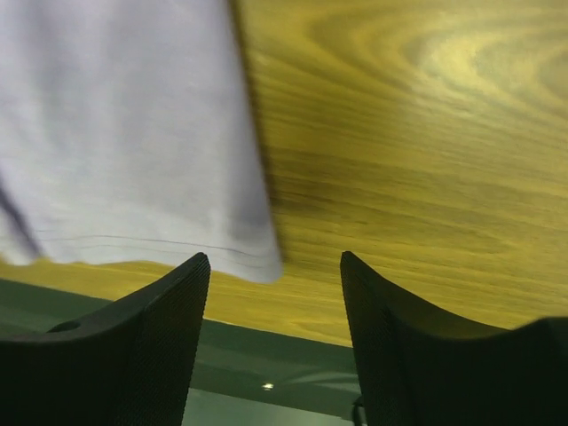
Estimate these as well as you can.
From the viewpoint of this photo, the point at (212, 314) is 22.8 centimeters away.
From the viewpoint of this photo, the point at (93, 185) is 16.0 centimeters away.
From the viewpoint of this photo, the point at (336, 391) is 28.4 centimeters away.
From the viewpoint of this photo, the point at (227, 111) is 12.7 centimeters away.
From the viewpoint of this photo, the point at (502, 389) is 4.4 centimeters away.
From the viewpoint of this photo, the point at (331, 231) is 16.2 centimeters away.
